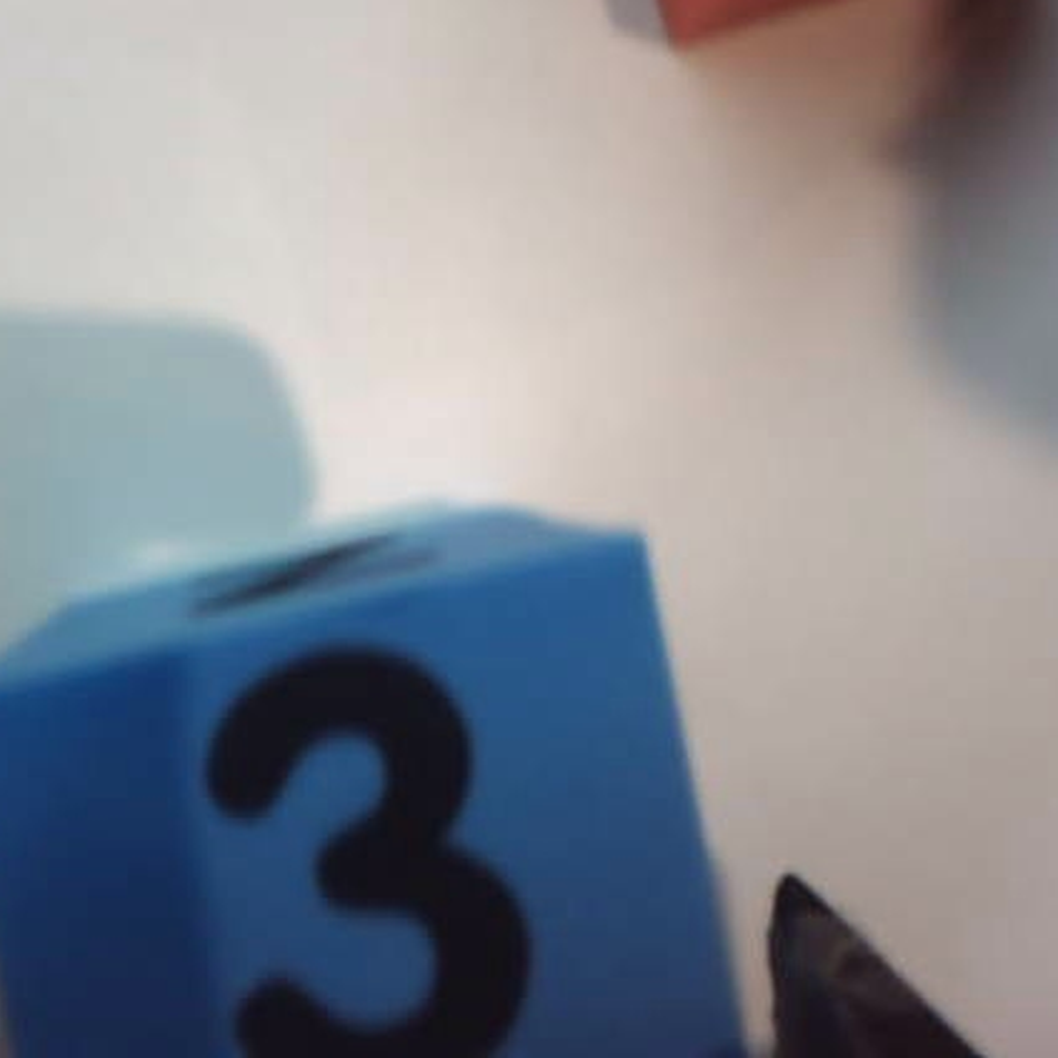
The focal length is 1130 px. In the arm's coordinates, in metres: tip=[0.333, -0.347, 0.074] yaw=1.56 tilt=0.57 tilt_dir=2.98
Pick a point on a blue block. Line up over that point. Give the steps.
Blue block: at (348, 796)
Going straight down, the gripper lands at: (318, 915)
Offset right in the picture ~ 0.002 m
Offset up in the picture ~ 0.014 m
Picture right, in the arm's axes = (cos(yaw), sin(yaw)) = (cos(1.56), sin(1.56)) = (0.011, 1.000)
Picture up, in the arm's axes = (-sin(yaw), cos(yaw)) = (-1.000, 0.011)
Move = offset right * picture right + offset up * picture up = 0.002 * (0.011, 1.000) + 0.014 * (-1.000, 0.011) = (-0.014, 0.002) m
Target = tip + move = (0.333, -0.347) + (-0.014, 0.002) = (0.319, -0.345) m
Length of the move = sqrt((-0.014)**2 + 0.002**2) = 0.014 m
Lined up before moving (within 0.02 m)? 0.014 < 0.02, so yes
